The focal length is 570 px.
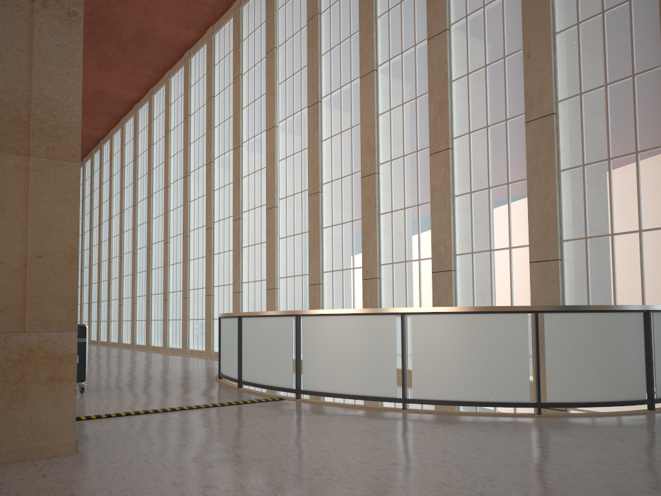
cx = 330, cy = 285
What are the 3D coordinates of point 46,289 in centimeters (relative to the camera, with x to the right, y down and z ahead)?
(-334, 5, 673)

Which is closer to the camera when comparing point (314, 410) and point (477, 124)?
point (314, 410)

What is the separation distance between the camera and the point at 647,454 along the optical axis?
6.49 meters

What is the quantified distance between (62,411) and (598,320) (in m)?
8.01

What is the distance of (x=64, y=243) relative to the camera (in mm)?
6875

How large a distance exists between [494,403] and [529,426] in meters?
1.05

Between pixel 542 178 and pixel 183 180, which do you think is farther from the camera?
pixel 183 180

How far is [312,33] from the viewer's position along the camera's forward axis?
22.4 metres

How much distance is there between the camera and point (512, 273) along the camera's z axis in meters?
14.6

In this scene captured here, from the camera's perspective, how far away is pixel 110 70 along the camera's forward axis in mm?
35740

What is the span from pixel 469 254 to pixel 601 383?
697cm

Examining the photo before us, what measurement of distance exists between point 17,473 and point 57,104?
14.0ft

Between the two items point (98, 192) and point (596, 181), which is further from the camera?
point (98, 192)

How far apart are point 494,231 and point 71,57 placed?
36.5 ft

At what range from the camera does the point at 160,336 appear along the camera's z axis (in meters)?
36.1

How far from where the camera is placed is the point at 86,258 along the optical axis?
5345 centimetres

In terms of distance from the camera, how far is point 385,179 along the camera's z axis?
18797mm

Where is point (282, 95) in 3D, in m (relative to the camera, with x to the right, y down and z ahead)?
(-2.06, -8.14, 24.46)

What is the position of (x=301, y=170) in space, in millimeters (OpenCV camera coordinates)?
(-1186, -4626, 23058)

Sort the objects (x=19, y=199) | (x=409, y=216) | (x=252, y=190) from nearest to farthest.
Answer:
1. (x=19, y=199)
2. (x=409, y=216)
3. (x=252, y=190)

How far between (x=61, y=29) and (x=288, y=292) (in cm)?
1700

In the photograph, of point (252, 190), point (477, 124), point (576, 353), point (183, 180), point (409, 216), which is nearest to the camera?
point (576, 353)

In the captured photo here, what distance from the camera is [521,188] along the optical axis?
569 inches
